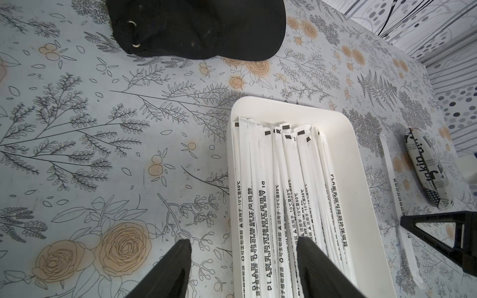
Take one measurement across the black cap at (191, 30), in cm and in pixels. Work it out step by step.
Real span ≈ 23.0 cm
Endpoints: (112, 30), (285, 30)
Span in pixels = 285 − 112 = 173 px
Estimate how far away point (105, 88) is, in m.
0.16
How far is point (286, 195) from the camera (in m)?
0.20
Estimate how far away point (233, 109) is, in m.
0.18
